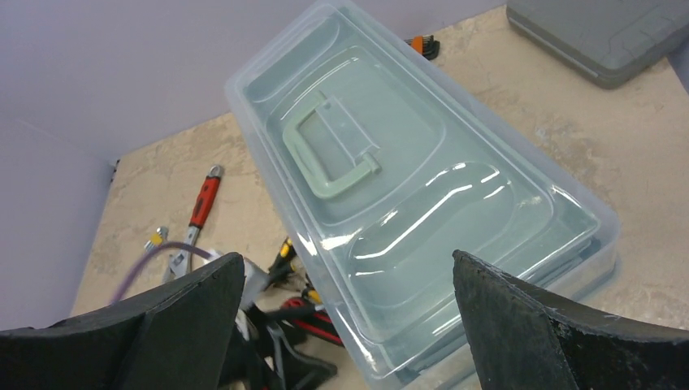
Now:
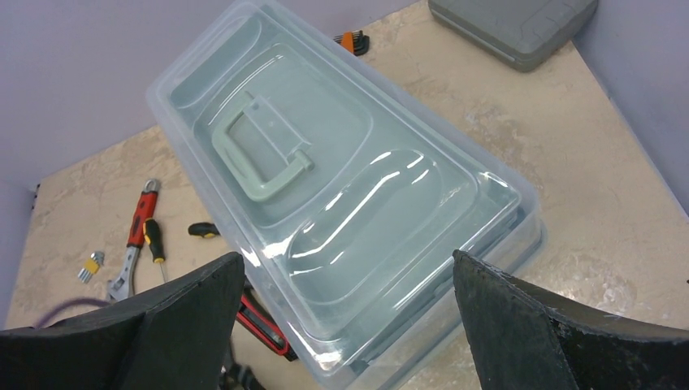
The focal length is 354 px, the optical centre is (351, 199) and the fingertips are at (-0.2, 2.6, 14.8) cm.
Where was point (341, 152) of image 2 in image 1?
[410, 159]
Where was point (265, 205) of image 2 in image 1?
[329, 203]
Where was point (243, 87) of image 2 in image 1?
[317, 86]
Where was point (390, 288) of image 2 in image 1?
[450, 300]
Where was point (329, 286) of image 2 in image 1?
[388, 291]
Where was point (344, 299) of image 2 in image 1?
[401, 305]
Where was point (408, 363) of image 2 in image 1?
[453, 379]
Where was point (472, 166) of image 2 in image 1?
[550, 188]
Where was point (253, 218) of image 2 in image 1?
[316, 214]
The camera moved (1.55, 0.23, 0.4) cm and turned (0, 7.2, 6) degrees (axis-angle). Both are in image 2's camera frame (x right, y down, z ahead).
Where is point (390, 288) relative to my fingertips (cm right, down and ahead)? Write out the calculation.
Same point in image 1: (450, 300)
Lens distortion: small
Corrected for the turn = (450, 300) rotated by (0, -7.2, -6) degrees = (413, 289)
Parallax in x = 413 − 390 = 23 px
Pixels from centre = 413 − 351 = 62 px
Depth = (focal length × move right − pixels from centre × move ahead) ÷ parallax = (354 × 1.55 − 62 × 0.4) ÷ 23 = (548.7 − 24.8) ÷ 23 = 523.9 ÷ 23 = 22.8 cm
Right of the camera = (x − centre x) × depth ÷ focal length = (390 − 351) × 22.8 ÷ 354 = 2.5 cm
Down from the camera = (y − centre y) × depth ÷ focal length = (288 − 199) × 22.8 ÷ 354 = 5.7 cm
Offset = (right, down, depth) − fingertips = (2.5, 5.7, 22.8) − (-0.2, 2.6, 14.8) = (2.7, 3.1, 8.0) cm
Between the fingers? no
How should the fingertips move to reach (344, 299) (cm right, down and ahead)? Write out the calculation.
Same point in image 1: (401, 305)
Lens distortion: small
Corrected for the turn = (401, 305) rotated by (0, -7.2, -6) degrees = (367, 300)
Parallax in x = 367 − 344 = 23 px
Pixels from centre = 367 − 351 = 16 px
Depth = (focal length × move right − pixels from centre × move ahead) ÷ parallax = (354 × 1.55 − 16 × 0.4) ÷ 23 = (548.7 − 6.4) ÷ 23 = 542.3 ÷ 23 = 23.6 cm
Right of the camera = (x − centre x) × depth ÷ focal length = (344 − 351) × 23.6 ÷ 354 = -0.5 cm
Down from the camera = (y − centre y) × depth ÷ focal length = (299 − 199) × 23.6 ÷ 354 = 6.7 cm
Offset = (right, down, depth) − fingertips = (-0.5, 6.7, 23.6) − (-0.2, 2.6, 14.8) = (-0.3, 4.1, 8.8) cm
Between the fingers? no
